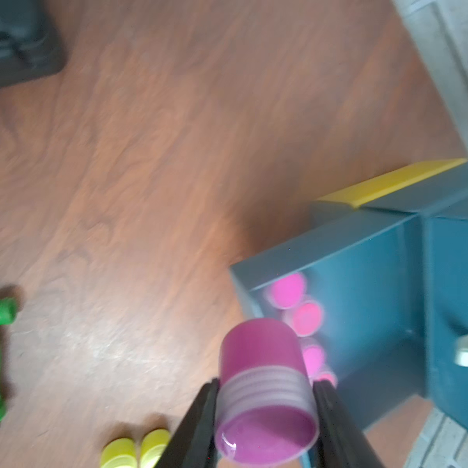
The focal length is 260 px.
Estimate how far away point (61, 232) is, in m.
0.228
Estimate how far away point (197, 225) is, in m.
0.279
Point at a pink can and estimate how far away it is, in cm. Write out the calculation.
Pixel: (267, 413)
Edges: (219, 392), (312, 392)
Apparent span = 312 - 219 = 93 px
True span ≈ 2.9 cm
Distance = focal length * true span / apparent span = 260 * 2.9 / 93 = 8.1 cm
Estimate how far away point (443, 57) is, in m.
0.385
